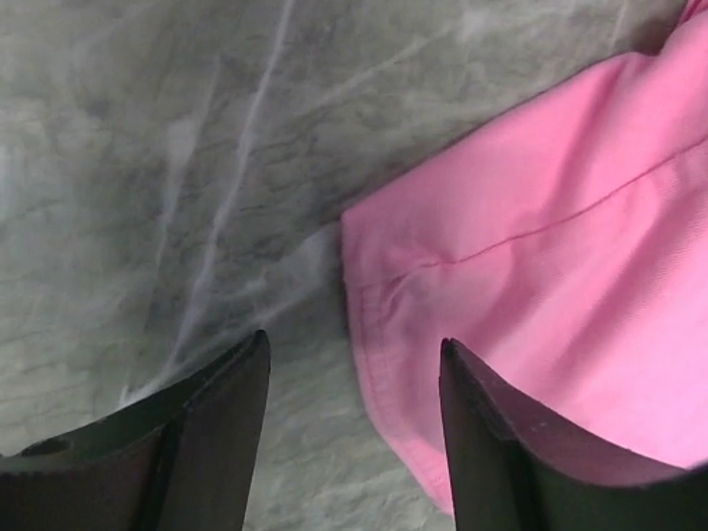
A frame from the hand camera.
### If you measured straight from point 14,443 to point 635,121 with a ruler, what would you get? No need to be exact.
18 centimeters.

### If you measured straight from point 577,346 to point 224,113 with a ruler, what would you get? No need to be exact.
11 centimeters.

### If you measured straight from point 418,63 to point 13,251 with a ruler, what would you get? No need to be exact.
10 centimeters.

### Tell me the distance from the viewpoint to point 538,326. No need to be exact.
16 centimeters.

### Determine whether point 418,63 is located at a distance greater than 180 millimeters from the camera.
No.

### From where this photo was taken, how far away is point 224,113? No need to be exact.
12 centimeters.

